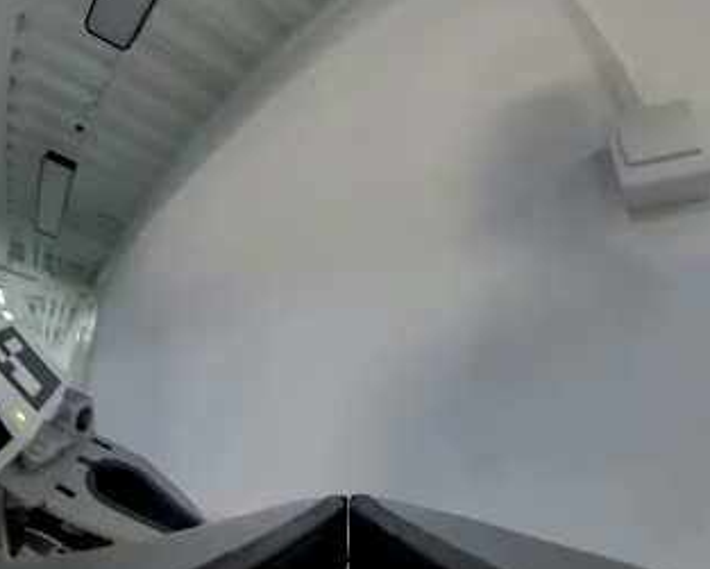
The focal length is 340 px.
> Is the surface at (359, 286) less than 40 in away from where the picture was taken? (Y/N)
Y
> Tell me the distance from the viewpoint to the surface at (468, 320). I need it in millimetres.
338
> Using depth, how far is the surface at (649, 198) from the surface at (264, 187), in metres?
0.749
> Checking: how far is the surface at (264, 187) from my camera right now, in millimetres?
809
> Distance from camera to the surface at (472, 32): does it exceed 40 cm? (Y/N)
Y
